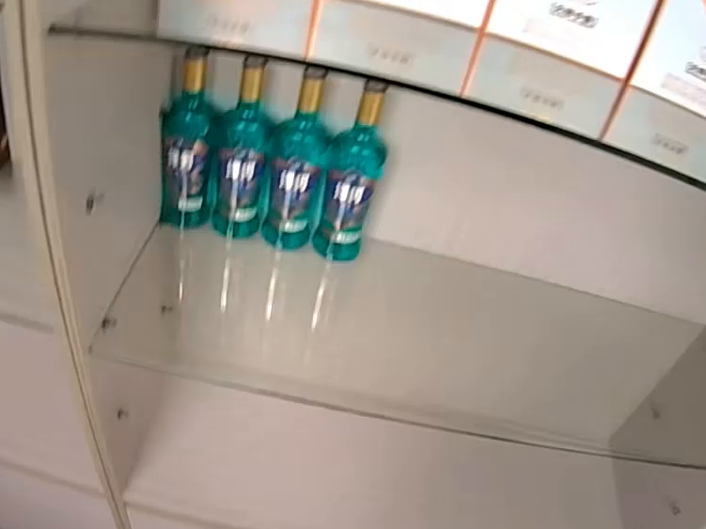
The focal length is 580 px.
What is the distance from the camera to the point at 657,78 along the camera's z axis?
58.5cm

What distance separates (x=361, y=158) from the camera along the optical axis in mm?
763

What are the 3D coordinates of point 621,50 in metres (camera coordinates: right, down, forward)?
(0.304, -0.247, 0.576)

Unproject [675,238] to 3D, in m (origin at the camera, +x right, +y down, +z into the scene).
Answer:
(0.557, -0.056, 0.890)

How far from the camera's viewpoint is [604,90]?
611mm

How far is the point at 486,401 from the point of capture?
1.108 metres

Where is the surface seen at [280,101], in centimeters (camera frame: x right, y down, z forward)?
(-9.7, -22.4, 76.9)

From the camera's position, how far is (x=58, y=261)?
1.746ft

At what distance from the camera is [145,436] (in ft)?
3.113

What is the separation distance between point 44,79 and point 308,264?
0.557 meters

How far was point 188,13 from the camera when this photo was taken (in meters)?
0.585

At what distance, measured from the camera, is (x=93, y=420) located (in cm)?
72.9

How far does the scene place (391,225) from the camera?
90.0 cm
